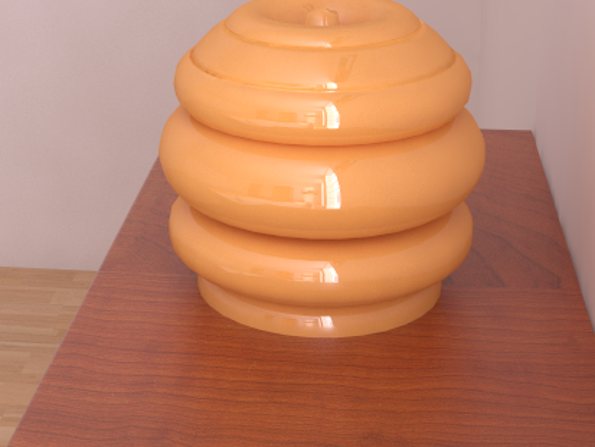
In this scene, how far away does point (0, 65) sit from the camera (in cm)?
242

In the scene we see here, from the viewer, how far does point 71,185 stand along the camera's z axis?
2504 mm

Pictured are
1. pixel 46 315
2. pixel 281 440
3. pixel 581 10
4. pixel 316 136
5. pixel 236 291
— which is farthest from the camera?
pixel 46 315

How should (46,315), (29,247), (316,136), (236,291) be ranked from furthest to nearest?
(29,247) > (46,315) > (236,291) > (316,136)

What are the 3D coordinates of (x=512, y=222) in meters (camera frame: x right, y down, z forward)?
(0.20, 0.00, 1.22)

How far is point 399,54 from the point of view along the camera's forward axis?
3.12 ft

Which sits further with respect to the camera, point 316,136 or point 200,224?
point 200,224

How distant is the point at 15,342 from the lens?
2.29m

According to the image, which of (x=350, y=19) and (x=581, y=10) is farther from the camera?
(x=581, y=10)

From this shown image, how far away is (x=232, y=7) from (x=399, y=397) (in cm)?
152

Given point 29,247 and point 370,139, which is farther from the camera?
point 29,247

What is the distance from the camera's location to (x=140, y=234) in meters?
1.18

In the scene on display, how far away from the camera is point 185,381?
0.94 meters

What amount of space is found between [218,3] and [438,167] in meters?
1.45

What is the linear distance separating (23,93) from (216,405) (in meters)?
1.64

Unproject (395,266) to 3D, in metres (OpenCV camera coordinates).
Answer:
(0.07, 0.03, 0.97)

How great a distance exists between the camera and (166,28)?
237 centimetres

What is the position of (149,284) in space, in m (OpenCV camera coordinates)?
(-0.13, 0.05, 1.09)

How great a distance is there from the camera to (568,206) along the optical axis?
1.18m

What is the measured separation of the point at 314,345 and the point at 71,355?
0.19m

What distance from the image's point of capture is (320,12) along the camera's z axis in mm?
1002

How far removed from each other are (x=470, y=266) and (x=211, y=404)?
32cm

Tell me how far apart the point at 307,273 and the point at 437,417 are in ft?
0.47
